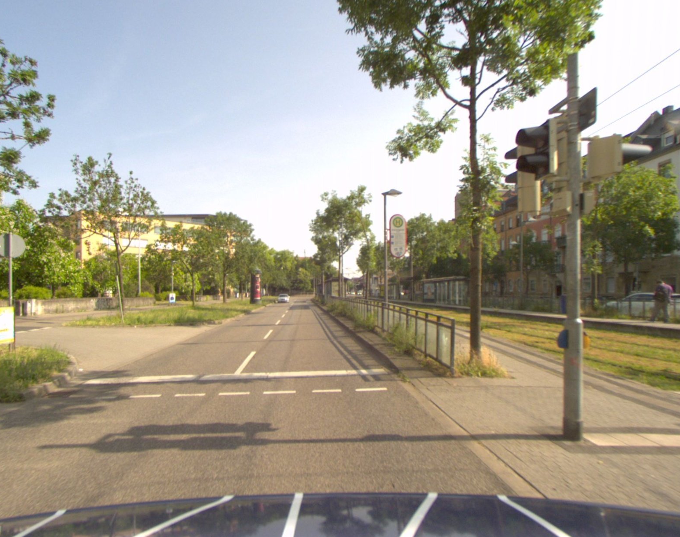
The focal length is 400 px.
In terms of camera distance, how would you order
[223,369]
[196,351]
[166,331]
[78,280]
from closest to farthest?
[223,369]
[196,351]
[166,331]
[78,280]

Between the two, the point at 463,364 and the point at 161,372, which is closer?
the point at 463,364

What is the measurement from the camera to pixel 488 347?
1067 centimetres

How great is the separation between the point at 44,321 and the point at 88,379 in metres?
14.0

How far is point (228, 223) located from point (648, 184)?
34.3 meters

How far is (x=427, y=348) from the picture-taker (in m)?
8.00

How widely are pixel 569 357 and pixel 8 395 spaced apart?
25.6ft

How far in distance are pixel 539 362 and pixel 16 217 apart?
28.6 meters

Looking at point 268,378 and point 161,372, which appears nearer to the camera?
point 268,378

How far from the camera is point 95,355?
10229 mm

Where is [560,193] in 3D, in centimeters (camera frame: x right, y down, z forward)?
(211, -71, 417)

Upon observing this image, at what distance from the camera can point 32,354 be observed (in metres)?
9.28

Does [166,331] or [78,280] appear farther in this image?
[78,280]

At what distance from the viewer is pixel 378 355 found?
9.27 metres

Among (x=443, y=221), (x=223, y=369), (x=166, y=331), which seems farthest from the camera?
(x=443, y=221)

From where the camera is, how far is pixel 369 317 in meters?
14.3

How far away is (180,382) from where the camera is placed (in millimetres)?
7321

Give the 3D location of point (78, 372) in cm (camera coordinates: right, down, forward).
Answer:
(-594, 234, 821)

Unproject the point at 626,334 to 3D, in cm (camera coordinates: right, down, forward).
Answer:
(1028, 246, 1546)

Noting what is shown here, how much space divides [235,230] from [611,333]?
3384cm

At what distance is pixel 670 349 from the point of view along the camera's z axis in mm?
12113

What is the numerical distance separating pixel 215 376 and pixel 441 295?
3776cm

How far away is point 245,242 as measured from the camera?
137ft
